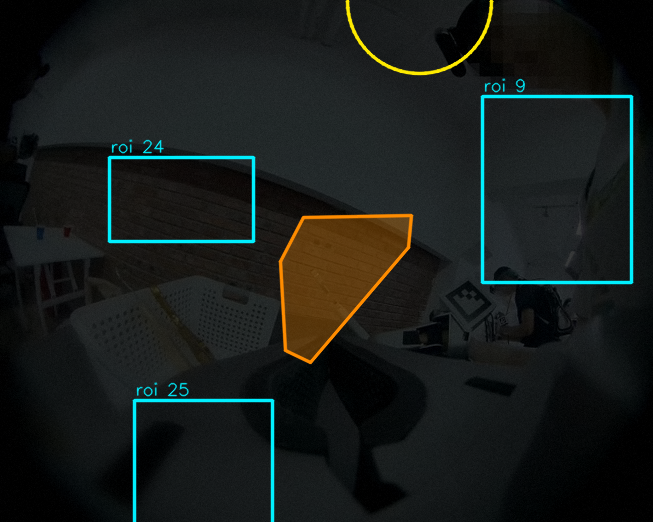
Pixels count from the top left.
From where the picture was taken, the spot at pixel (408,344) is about 18.2 cm away.
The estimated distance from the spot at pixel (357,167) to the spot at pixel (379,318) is 101.2 cm.
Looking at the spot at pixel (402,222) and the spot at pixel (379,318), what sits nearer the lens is the spot at pixel (402,222).
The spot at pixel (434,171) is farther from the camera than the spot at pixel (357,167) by 18.3 cm.
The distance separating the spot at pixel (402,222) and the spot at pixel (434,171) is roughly 57.1 cm.
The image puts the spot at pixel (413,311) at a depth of 118.1 cm.
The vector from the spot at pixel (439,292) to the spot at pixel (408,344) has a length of 133.3 cm.
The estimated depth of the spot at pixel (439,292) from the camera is 117.3 cm.
